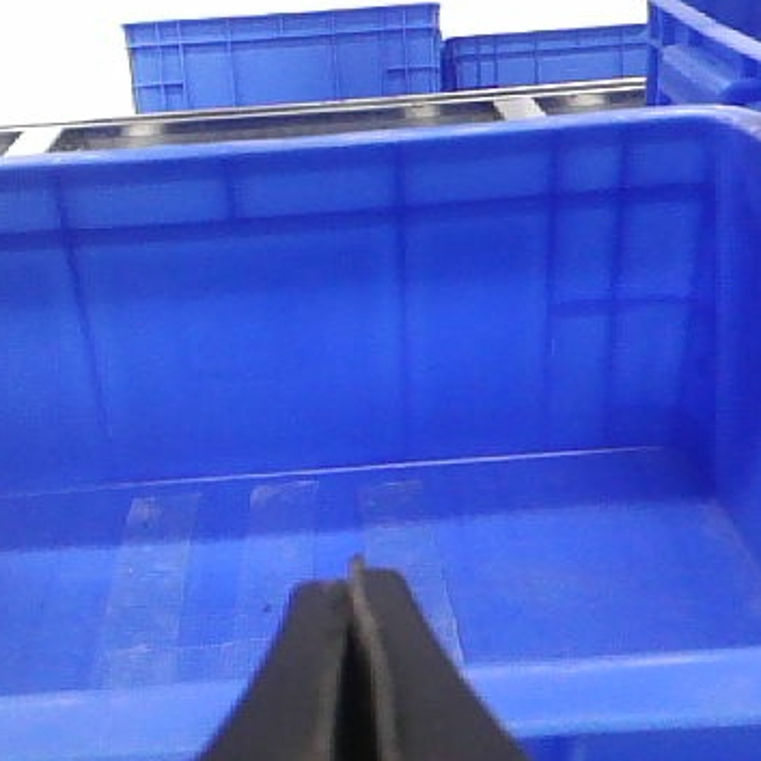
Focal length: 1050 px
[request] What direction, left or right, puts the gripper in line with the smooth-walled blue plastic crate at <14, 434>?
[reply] left
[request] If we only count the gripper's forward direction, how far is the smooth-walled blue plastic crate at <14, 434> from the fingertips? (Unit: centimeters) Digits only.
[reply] 34
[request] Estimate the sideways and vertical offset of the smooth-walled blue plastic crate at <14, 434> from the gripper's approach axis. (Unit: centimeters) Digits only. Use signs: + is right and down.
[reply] -14, 12
